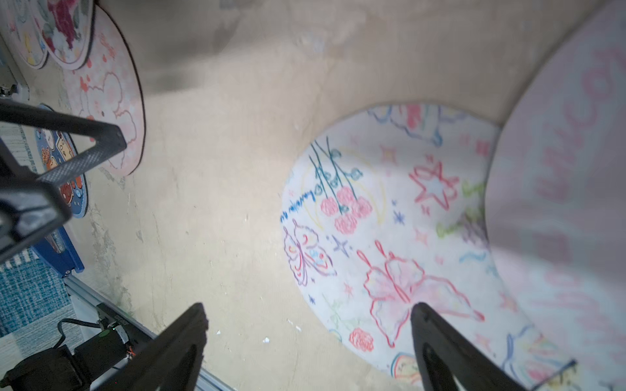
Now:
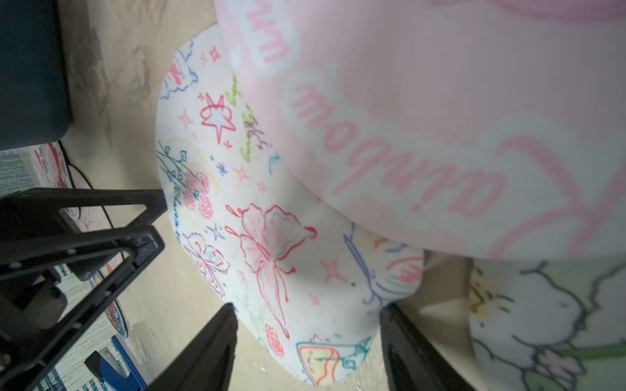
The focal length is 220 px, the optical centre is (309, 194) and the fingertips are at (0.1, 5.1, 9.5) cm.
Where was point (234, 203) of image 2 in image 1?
[390, 246]
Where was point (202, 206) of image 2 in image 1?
[342, 221]
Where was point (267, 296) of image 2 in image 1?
[381, 317]
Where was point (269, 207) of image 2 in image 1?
[437, 276]
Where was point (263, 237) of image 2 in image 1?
[410, 287]
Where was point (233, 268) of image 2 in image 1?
[339, 279]
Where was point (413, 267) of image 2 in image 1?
[544, 372]
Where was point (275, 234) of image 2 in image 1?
[430, 294]
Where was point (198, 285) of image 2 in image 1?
[271, 259]
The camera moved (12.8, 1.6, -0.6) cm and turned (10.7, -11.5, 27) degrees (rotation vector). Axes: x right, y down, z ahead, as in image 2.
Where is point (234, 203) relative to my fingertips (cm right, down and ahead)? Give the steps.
Same point in image 1: (390, 246)
Lens distortion: small
With the camera's turn undone = (390, 246) rotated by (-10.7, 11.5, -27) degrees = (478, 237)
Disparity in x = 478 - 234 = 244 px
Pixels from centre = 478 - 309 = 169 px
Depth = (focal length * move right - pixels from centre * move ahead) / disparity = (220 * 12.8 - 169 * (-0.6)) / 244 = (2816 - (-101.4)) / 244 = 2917.4 / 244 = 12.0 cm
Right of the camera = (x - centre x) * depth / focal length = (234 - 309) * 12.0 / 220 = -4.1 cm
Down from the camera = (y - centre y) * depth / focal length = (203 - 194) * 12.0 / 220 = 0.5 cm
Offset = (right, down, depth) - fingertips = (-4.1, 0.5, 12.0) - (0.1, 5.1, 9.5) = (-4.2, -4.6, 2.5) cm
Between the fingers? no
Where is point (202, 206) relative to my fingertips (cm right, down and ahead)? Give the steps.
Same point in image 1: (342, 221)
Lens distortion: small
With the camera's turn undone = (342, 221) rotated by (-10.7, 11.5, -27) degrees = (410, 235)
Disparity in x = 410 - 202 = 208 px
Pixels from centre = 410 - 309 = 101 px
Depth = (focal length * move right - pixels from centre * move ahead) / disparity = (220 * 12.8 - 101 * (-0.6)) / 208 = (2816 - (-60.6)) / 208 = 2876.6 / 208 = 13.8 cm
Right of the camera = (x - centre x) * depth / focal length = (202 - 309) * 13.8 / 220 = -6.7 cm
Down from the camera = (y - centre y) * depth / focal length = (206 - 194) * 13.8 / 220 = 0.8 cm
Offset = (right, down, depth) - fingertips = (-6.7, 0.8, 13.8) - (0.1, 5.1, 9.5) = (-6.8, -4.3, 4.3) cm
Between the fingers? no
